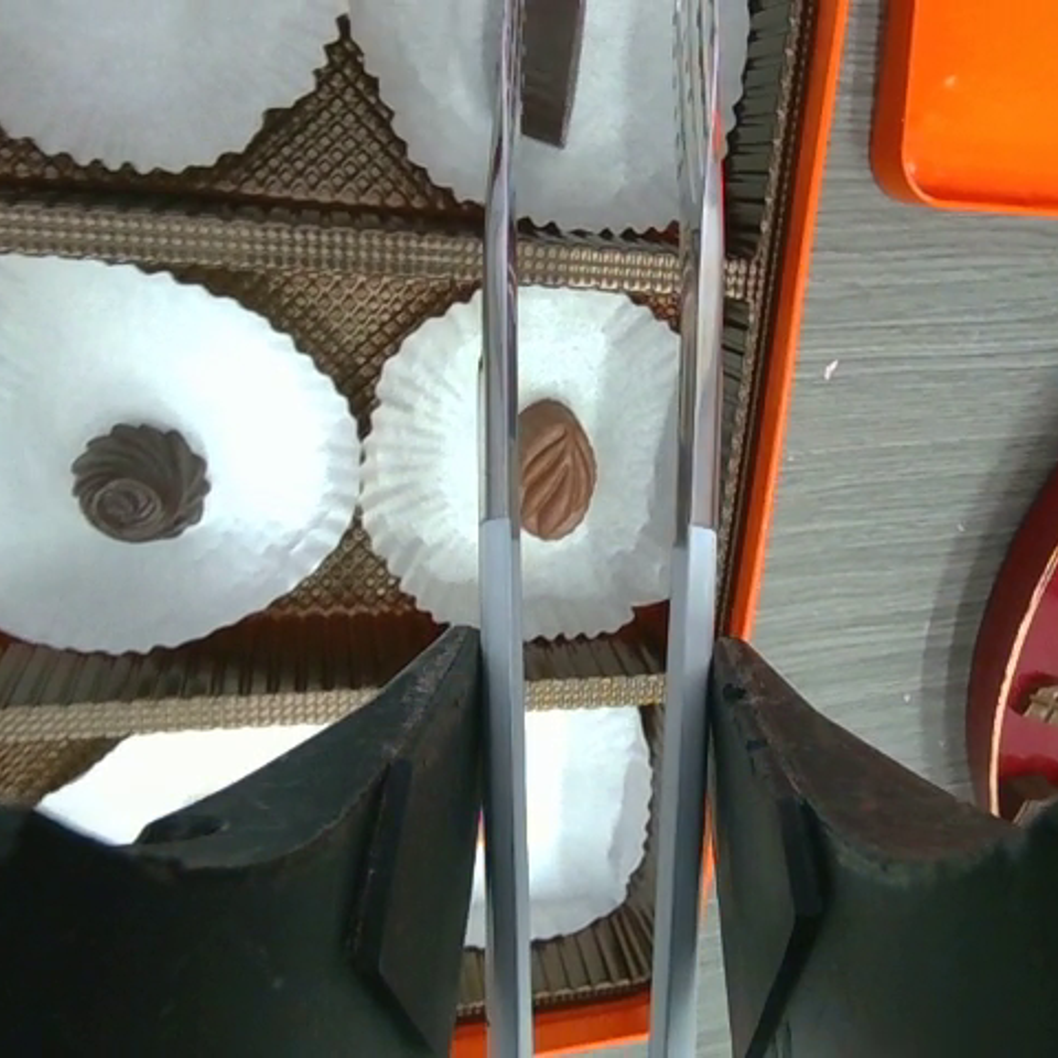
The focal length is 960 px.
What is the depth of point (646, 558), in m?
0.265
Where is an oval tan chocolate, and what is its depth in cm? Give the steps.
Position in the image: (556, 450)
Edges: (555, 401), (561, 536)
Size in pixels = √((561 − 555)² + (536 − 401)²) = 135 px
Actual size ≈ 3.5 cm
Depth = focal length × actual size ÷ size in pixels = 960 × 3.5 ÷ 135 = 24.9 cm
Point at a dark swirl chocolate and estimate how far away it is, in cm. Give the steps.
Position in the image: (142, 483)
Edges: (136, 427), (145, 541)
Size in pixels = √((145 − 136)² + (541 − 427)²) = 114 px
Actual size ≈ 2.7 cm
Depth = focal length × actual size ÷ size in pixels = 960 × 2.7 ÷ 114 = 22.7 cm
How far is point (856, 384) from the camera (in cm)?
28.4
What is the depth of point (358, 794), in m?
0.081
